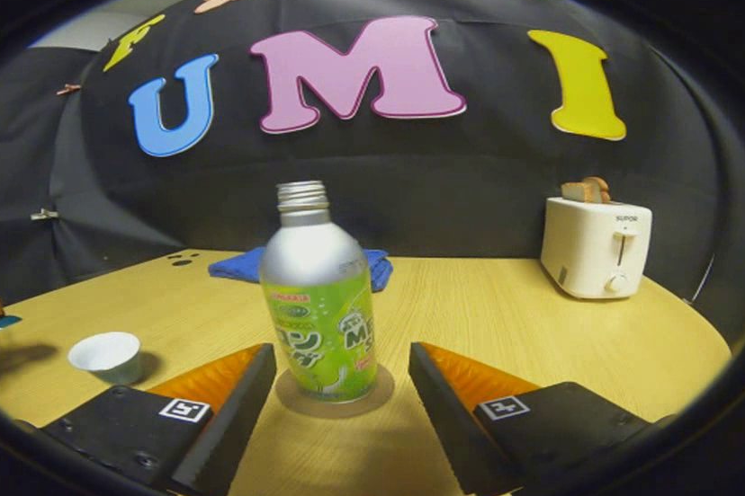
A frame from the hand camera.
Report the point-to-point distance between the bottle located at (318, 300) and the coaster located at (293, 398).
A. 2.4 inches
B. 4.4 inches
B
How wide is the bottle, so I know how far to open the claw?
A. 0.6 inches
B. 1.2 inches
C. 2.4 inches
C
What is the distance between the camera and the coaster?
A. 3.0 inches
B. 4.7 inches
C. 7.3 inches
C
